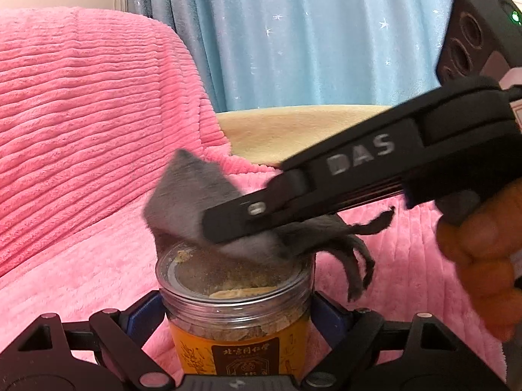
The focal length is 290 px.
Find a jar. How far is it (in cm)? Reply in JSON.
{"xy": [239, 318], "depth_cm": 11.4}
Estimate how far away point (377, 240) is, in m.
0.341
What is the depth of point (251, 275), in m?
0.128
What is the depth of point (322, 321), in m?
0.127
